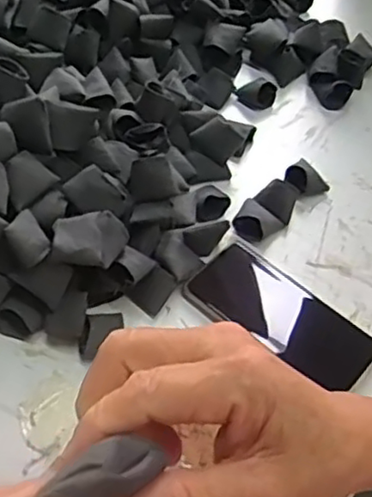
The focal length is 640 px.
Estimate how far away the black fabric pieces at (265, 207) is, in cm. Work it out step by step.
Opposite edges: (237, 234), (297, 190)
Actual size ≈ 6.9 cm
Apparent size = √((297 − 237)² + (234 − 190)²) = 74 px
Distance = focal length × actual size / apparent size = 640 × 6.9 / 74 = 59.7 cm
